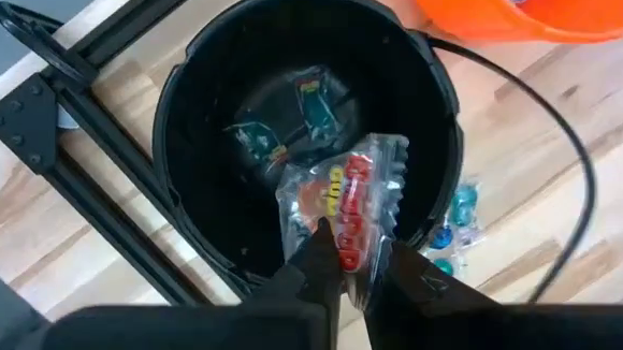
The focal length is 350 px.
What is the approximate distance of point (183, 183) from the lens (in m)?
0.214

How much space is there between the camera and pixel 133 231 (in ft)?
1.059

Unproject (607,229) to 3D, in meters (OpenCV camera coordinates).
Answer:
(0.331, 0.061, 0.381)

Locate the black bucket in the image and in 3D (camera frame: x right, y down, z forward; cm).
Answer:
(308,136), at (-0.3, -3.5, 31.6)

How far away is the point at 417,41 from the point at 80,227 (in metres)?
0.333

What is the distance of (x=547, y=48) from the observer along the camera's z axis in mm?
328

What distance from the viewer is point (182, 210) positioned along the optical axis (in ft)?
0.674

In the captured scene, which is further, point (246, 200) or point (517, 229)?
point (517, 229)

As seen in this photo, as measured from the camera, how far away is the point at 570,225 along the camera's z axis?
376 millimetres

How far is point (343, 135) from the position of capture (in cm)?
32.1

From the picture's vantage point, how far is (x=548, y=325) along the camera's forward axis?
0.114 feet

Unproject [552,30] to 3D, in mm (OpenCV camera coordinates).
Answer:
(135, -81, 190)

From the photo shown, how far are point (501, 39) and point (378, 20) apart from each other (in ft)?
0.388

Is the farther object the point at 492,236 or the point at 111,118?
the point at 492,236

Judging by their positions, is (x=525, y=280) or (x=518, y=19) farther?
(x=525, y=280)

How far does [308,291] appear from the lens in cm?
6.2

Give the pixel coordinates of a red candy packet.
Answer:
(348,212)

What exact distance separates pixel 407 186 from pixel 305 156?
0.341ft
